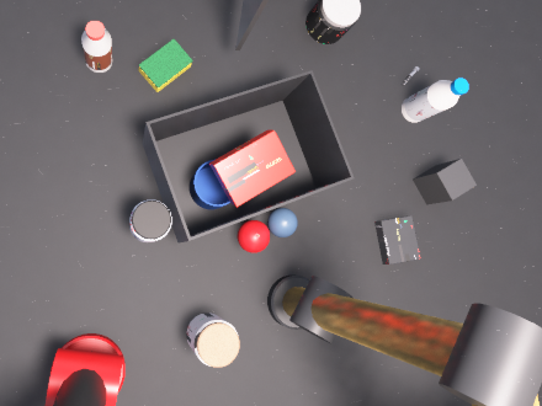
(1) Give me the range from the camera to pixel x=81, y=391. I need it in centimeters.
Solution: 72.9 cm
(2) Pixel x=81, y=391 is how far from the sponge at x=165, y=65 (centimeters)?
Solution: 57.9 cm
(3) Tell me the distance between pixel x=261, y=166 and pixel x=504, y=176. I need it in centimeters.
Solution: 60.6 cm
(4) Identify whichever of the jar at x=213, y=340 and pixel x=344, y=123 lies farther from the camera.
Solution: pixel x=344, y=123
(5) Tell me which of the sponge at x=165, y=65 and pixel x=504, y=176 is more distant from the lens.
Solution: pixel x=504, y=176
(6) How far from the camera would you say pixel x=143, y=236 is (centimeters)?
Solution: 84.6 cm
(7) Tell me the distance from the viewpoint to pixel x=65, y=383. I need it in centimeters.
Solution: 76.6 cm
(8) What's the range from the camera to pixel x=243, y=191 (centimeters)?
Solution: 88.2 cm
